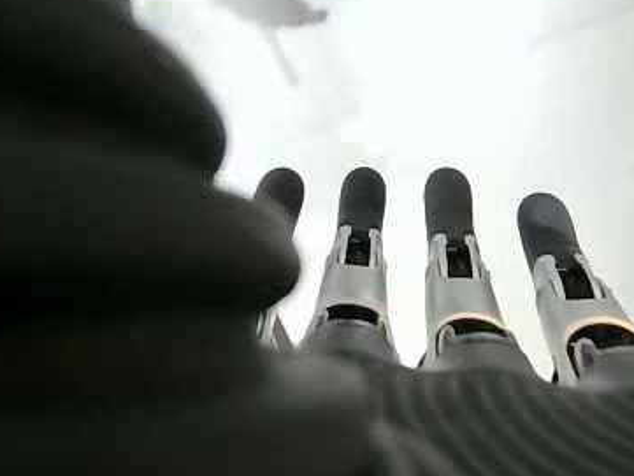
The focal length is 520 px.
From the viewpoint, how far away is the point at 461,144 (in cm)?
57.7

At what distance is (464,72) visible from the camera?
0.547 m

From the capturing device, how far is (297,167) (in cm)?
59.0

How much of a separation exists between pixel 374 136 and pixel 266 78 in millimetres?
136

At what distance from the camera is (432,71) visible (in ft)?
1.797

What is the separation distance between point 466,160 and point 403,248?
0.417 feet

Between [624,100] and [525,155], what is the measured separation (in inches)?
4.81

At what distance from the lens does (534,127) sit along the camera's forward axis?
56.7 cm

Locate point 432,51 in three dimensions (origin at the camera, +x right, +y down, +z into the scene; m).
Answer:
(0.125, -0.202, 0.540)

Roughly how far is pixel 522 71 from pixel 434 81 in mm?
98

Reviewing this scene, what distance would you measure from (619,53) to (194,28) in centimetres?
45.9

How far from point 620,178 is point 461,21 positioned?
0.264 m

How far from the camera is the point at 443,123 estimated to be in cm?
56.9

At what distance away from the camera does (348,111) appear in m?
0.566

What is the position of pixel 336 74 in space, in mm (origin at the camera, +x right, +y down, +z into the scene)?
(21, -178, 551)

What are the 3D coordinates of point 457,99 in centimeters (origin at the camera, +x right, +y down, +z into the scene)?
(15.6, -15.4, 55.8)

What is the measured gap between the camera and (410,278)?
2.061 feet

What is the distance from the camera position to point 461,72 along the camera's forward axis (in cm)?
54.7
